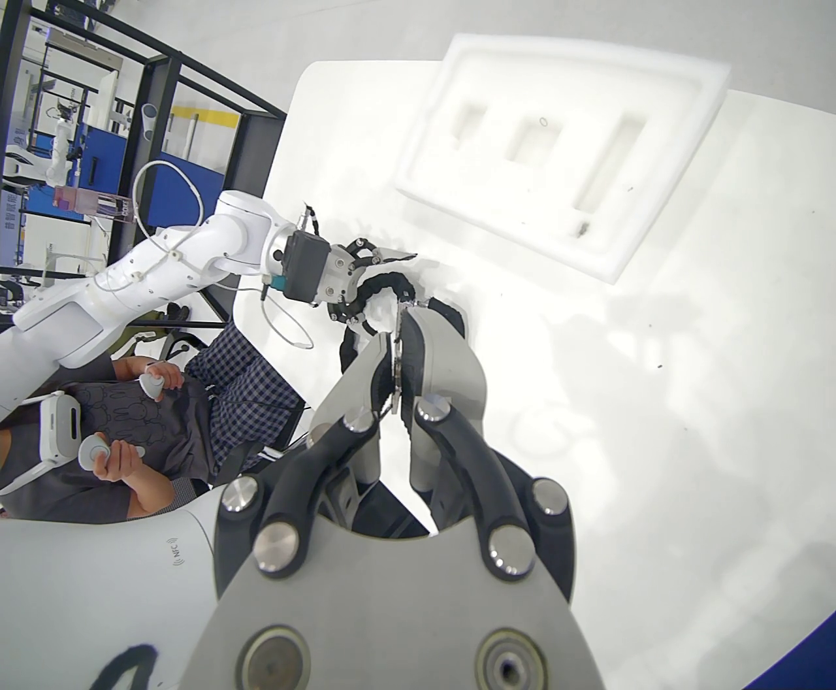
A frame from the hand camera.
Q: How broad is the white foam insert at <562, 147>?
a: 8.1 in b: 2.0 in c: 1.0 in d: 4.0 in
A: a: 8.1 in
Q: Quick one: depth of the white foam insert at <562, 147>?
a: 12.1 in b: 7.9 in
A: a: 12.1 in
